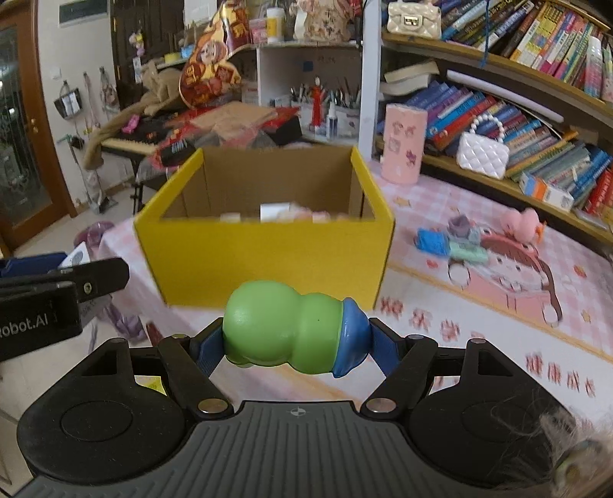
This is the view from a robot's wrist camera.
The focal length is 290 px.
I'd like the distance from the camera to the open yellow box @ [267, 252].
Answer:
From where the picture was taken, the open yellow box @ [267, 252] is about 25.5 cm away.
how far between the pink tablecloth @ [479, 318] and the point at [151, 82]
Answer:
The distance from the pink tablecloth @ [479, 318] to the point at [151, 82] is 152.3 cm.
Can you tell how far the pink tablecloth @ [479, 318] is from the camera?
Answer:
The pink tablecloth @ [479, 318] lies at roughly 29.1 cm from the camera.
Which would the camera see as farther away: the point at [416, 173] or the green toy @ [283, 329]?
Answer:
Of the point at [416, 173] and the green toy @ [283, 329], the more remote from the camera is the point at [416, 173].
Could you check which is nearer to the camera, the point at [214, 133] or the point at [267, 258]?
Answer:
Comparing the point at [214, 133] and the point at [267, 258], the smaller distance from the camera belongs to the point at [267, 258].
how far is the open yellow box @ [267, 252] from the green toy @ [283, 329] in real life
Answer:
The straight-line distance between the green toy @ [283, 329] and the open yellow box @ [267, 252] is 14.3 cm.
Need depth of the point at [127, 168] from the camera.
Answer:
Relative to the camera, the point at [127, 168] sits at a depth of 230.3 cm.
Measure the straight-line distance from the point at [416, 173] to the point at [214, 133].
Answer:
The point at [416, 173] and the point at [214, 133] are 51.4 cm apart.
